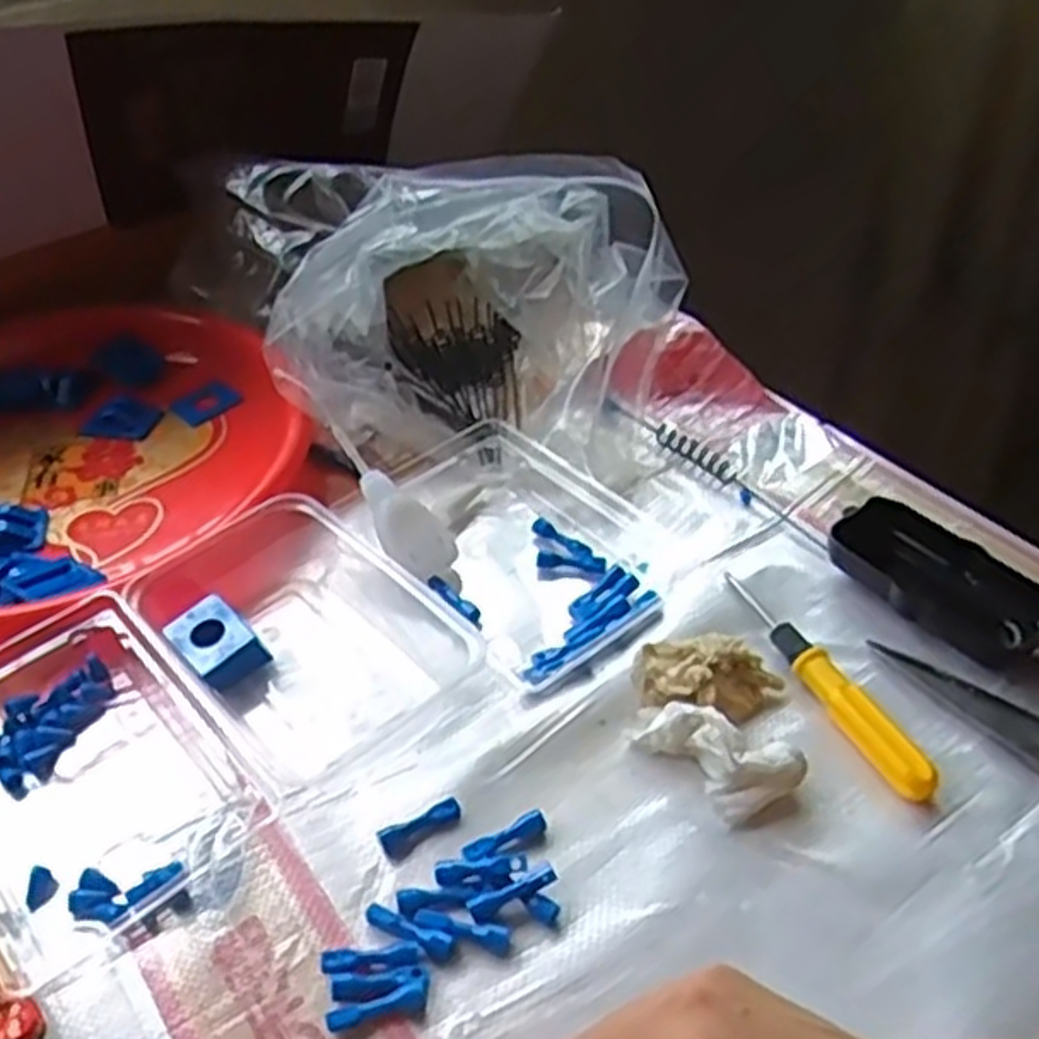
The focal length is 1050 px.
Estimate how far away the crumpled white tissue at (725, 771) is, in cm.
44.9
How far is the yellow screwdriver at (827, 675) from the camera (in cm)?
48.0
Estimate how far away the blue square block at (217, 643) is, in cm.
51.6
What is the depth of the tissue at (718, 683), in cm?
47.7
